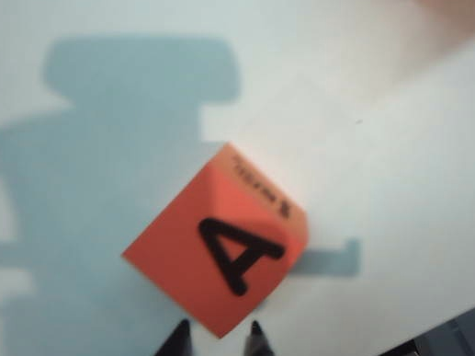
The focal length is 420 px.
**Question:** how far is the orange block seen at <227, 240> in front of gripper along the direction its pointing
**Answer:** Close to 5.8 cm.

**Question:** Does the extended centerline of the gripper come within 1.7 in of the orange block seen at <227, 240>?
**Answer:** Yes.

